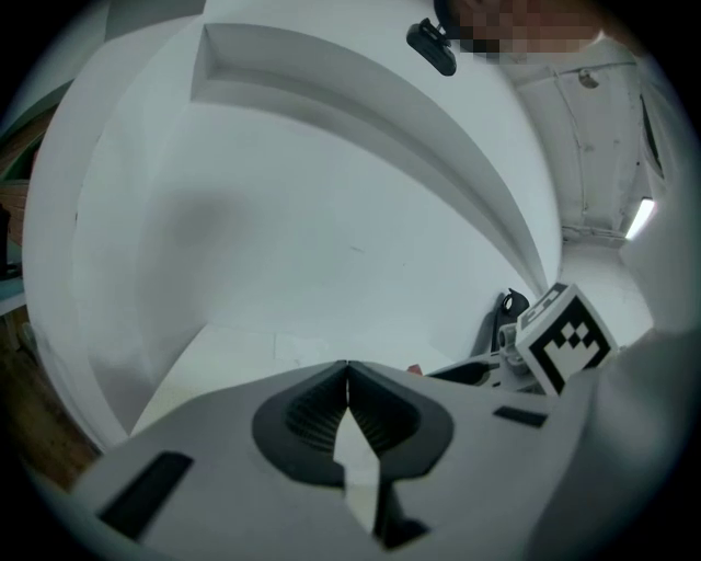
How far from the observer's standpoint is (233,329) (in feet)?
1.183

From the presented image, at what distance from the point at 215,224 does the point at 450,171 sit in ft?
2.569

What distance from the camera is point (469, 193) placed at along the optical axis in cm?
57.7

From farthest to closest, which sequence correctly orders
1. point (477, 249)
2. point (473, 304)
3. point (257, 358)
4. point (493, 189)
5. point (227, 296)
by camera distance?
point (473, 304) > point (477, 249) > point (493, 189) > point (227, 296) > point (257, 358)

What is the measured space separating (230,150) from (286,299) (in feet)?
1.273

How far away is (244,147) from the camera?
11.10 inches

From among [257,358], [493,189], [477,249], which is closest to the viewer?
[257,358]

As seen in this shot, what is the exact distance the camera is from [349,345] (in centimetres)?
47.6

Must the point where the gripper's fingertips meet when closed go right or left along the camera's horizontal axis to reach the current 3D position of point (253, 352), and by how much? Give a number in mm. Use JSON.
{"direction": "left", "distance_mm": 221}

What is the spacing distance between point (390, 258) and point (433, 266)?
19.8 centimetres

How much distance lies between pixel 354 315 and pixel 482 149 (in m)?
0.672

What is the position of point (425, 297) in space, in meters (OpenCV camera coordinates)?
(0.278, 0.063, 0.583)

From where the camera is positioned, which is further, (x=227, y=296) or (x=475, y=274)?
(x=475, y=274)

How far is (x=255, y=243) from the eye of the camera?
0.345 meters

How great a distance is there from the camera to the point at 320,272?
0.417 metres

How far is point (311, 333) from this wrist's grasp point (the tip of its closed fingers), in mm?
365

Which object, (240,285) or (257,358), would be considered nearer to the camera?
(257,358)

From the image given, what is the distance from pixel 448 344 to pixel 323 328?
2.152ft

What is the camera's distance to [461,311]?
2.332ft

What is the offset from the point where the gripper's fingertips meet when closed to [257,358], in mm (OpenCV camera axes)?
(-203, 111, 192)

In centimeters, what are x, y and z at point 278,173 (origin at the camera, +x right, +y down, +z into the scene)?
(-16.8, -24.9, 32.8)

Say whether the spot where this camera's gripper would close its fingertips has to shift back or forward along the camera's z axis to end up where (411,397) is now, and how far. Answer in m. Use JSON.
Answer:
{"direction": "back", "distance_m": 0.050}

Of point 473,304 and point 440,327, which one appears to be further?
point 473,304

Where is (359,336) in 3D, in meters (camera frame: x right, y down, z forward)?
(0.028, 0.179, 0.507)

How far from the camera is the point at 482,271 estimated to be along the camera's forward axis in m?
0.723

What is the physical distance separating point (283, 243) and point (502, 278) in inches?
49.07

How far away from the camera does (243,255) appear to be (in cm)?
33.9
